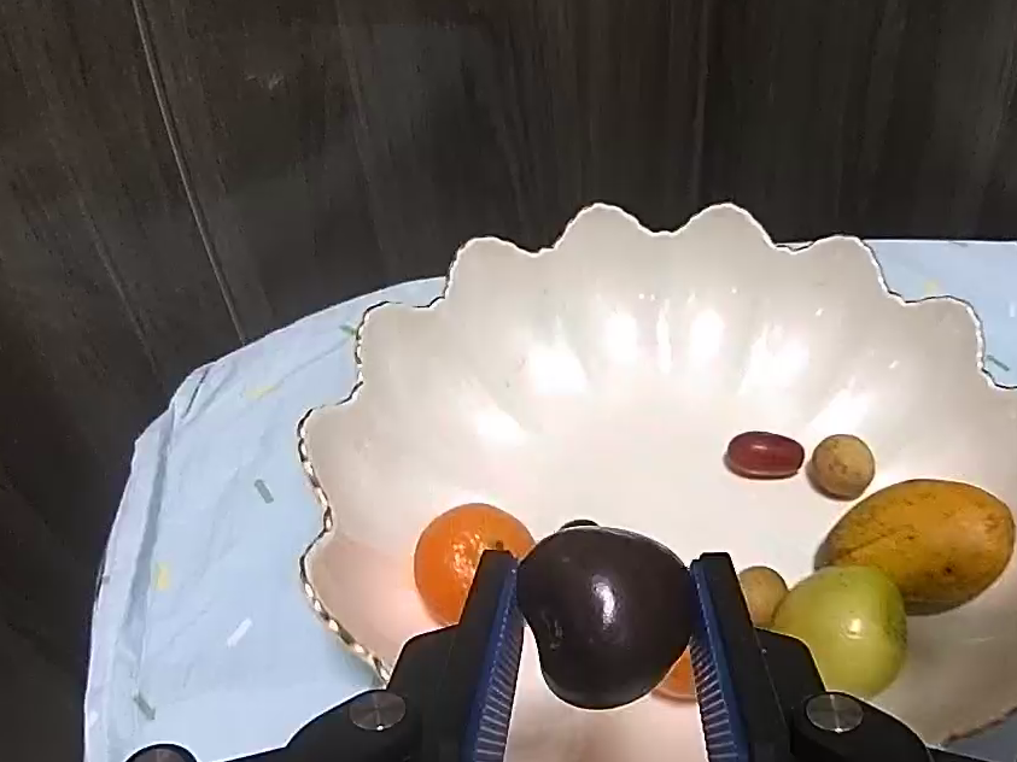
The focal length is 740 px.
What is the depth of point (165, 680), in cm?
23.3
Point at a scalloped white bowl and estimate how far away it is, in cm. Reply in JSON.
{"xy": [674, 339], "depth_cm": 34.8}
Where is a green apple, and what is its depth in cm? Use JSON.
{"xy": [843, 625], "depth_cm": 21.6}
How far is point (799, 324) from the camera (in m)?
0.340
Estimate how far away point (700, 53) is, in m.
0.588
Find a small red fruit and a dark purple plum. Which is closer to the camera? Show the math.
Small red fruit: at (765, 456), depth ≈ 30.2 cm
Dark purple plum: at (605, 616), depth ≈ 10.2 cm
Depths: 10.2 < 30.2
Closer to the camera: dark purple plum
